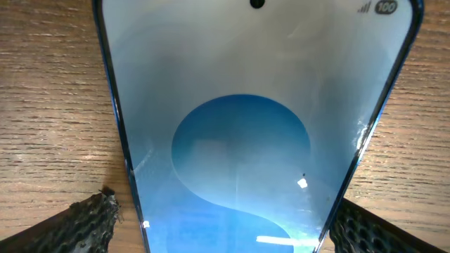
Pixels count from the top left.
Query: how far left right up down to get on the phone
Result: 0.3 inches to the right / 2.2 inches up
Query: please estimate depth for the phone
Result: 2.4 inches
